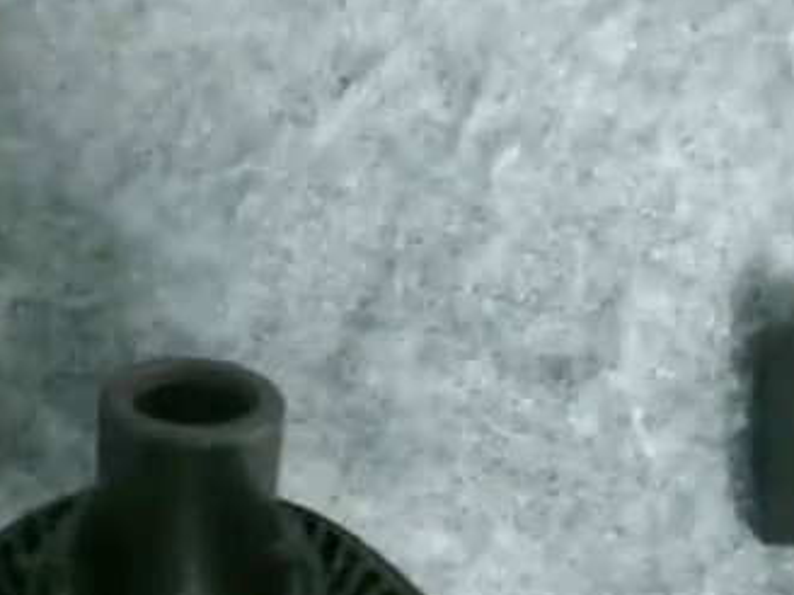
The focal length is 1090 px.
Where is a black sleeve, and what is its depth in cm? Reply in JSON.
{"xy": [192, 470], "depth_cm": 10.1}
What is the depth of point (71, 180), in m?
0.16
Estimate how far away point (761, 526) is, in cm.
16.8
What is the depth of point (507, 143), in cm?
17.3
